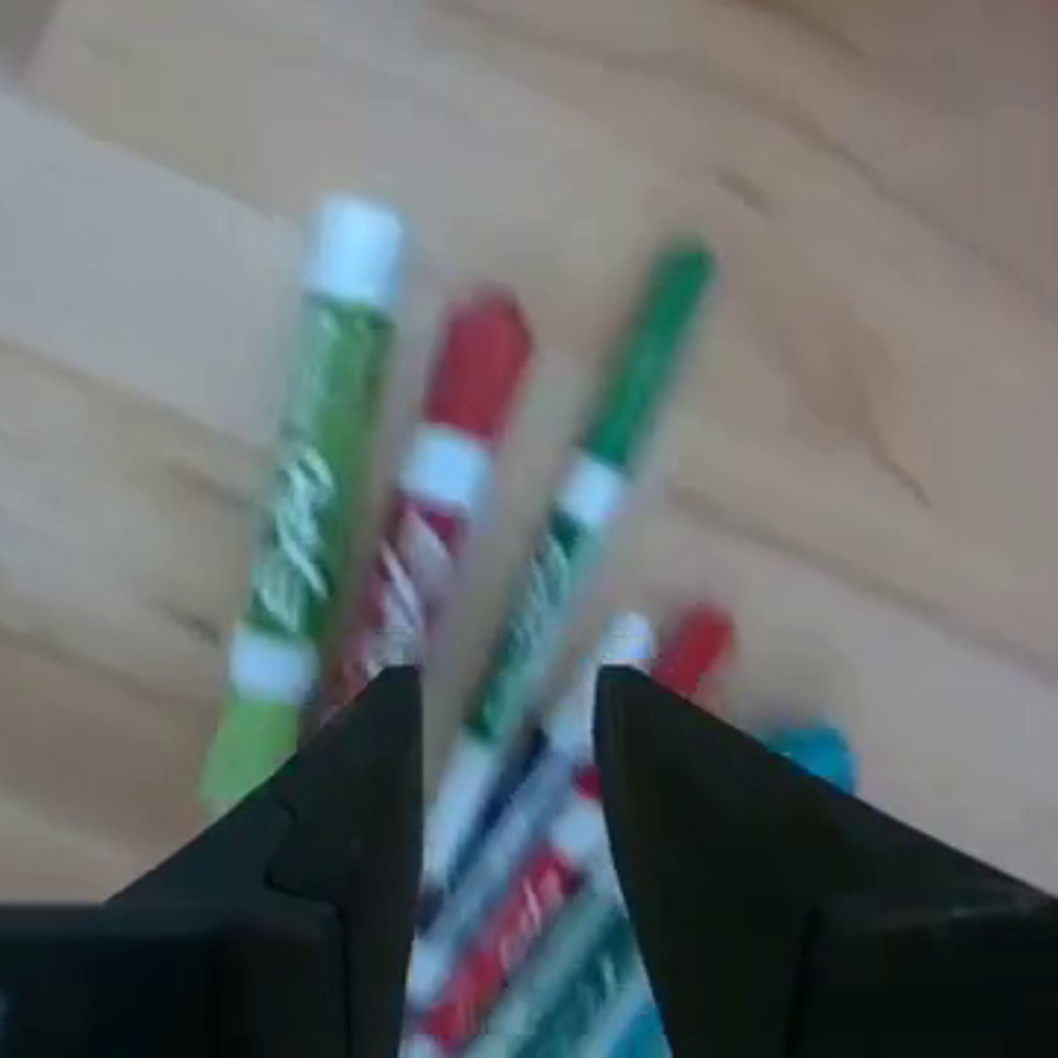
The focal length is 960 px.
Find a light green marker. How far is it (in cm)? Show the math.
Location: (351, 277)
Opposite edges: (271, 501), (355, 518)
Span in the image = sqrt((355 - 271)^2 + (518 - 501)^2) = 86 px
True span ≈ 1.6 cm
Depth = focal length * true span / span in the image = 960 * 1.6 / 86 = 17.9 cm
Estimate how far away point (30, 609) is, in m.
0.192
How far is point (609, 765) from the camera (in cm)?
9.8
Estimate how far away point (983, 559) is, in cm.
20.2
